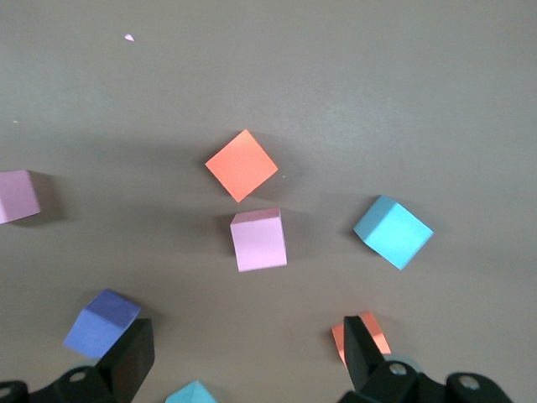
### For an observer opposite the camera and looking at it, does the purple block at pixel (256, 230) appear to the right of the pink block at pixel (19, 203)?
no

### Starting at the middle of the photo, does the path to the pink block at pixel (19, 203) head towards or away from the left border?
towards

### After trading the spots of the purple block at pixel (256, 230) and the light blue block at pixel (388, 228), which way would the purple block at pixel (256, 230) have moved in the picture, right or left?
right

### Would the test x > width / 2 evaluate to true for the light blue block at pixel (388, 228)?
yes

